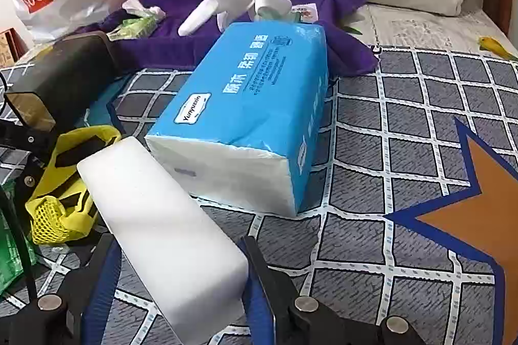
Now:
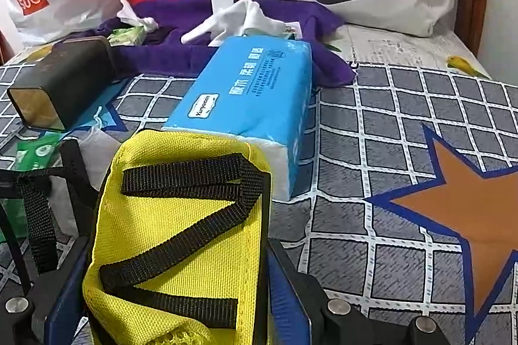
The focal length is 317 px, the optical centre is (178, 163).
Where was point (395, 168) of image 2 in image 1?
[423, 174]
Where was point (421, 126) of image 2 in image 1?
[454, 121]
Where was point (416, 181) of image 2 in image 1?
[447, 190]
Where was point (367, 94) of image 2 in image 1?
[392, 83]
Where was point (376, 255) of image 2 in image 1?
[392, 290]
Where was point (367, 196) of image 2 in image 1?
[388, 212]
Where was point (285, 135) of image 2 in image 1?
[287, 142]
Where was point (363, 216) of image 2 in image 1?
[382, 237]
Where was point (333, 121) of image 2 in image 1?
[352, 117]
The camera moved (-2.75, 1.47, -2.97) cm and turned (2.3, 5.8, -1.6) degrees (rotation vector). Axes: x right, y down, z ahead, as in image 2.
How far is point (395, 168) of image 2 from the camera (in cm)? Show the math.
In image 1: (423, 174)
Lens distortion: too large to triangulate
Estimated depth ~ 20.9 cm
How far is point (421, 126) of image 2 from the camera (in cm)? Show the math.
In image 1: (454, 121)
Lens distortion: too large to triangulate
Estimated depth ~ 23.3 cm
